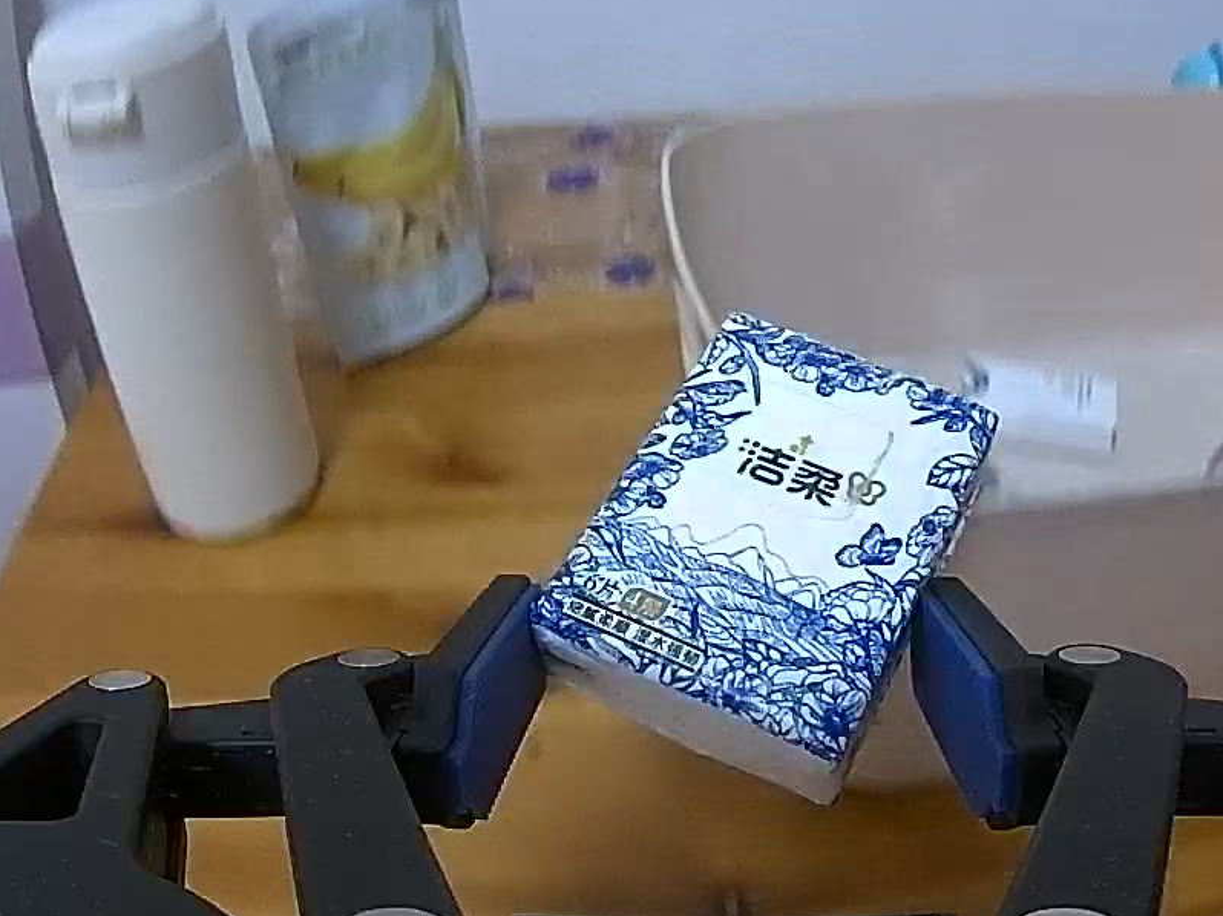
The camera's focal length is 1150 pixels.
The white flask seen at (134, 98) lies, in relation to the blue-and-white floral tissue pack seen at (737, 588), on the left side of it in the image.
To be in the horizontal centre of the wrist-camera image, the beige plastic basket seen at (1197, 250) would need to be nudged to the left.
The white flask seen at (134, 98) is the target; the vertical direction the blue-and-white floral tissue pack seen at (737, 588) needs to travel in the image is up.
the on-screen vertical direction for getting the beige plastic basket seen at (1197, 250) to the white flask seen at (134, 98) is up
